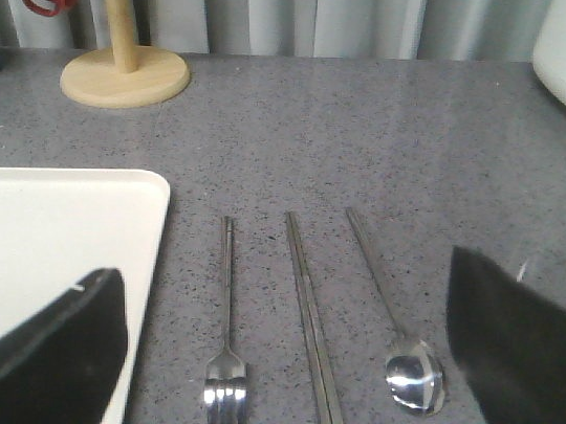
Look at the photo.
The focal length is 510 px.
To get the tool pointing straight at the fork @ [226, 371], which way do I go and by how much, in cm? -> 3.6 centimeters left, 15.5 centimeters down
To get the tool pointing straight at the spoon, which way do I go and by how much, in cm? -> 8.0 centimeters right, 16.8 centimeters down
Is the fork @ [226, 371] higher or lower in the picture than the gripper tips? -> lower
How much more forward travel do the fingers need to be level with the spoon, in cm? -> 15.8 centimeters
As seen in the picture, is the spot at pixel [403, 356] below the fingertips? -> yes
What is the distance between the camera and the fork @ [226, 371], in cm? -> 30.9 centimeters
